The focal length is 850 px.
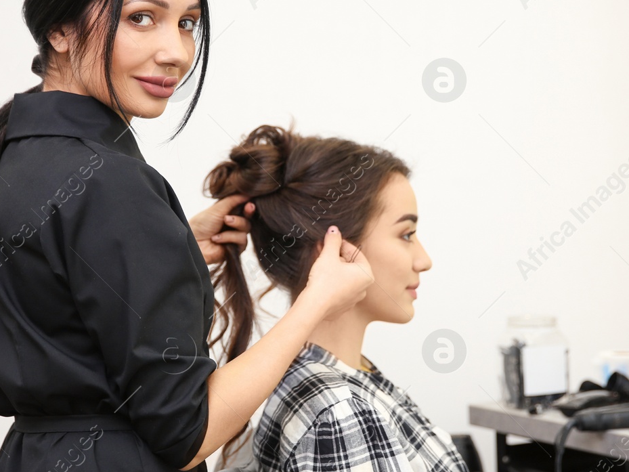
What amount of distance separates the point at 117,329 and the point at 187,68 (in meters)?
0.36

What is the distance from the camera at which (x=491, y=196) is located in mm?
2392

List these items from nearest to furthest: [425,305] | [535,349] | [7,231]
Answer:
[7,231] < [535,349] < [425,305]

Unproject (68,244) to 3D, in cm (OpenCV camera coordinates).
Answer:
(-27, 1, 93)

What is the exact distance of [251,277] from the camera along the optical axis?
198 cm

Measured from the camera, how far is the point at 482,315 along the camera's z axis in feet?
7.79

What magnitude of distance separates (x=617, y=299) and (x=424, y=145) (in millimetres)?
768

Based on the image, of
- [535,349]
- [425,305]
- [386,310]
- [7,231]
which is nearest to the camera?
[7,231]

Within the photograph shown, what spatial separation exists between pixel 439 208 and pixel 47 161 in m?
1.52

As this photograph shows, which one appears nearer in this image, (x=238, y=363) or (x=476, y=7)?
(x=238, y=363)

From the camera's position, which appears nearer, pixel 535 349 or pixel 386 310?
pixel 386 310

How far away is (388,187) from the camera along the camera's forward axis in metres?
1.52

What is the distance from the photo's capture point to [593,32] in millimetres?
2505

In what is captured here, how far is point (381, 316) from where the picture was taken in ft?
5.02

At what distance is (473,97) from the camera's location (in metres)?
2.38

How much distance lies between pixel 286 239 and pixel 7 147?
55cm

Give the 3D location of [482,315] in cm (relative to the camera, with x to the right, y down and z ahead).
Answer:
(47, 22, 237)

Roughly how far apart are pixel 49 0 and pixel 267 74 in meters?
1.18

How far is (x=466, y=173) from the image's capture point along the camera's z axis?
7.76 ft

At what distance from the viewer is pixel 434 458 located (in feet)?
4.64

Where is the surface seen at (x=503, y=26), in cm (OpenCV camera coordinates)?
(54, -60, 241)

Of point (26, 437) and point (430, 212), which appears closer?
point (26, 437)

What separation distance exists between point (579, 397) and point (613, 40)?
1190 mm
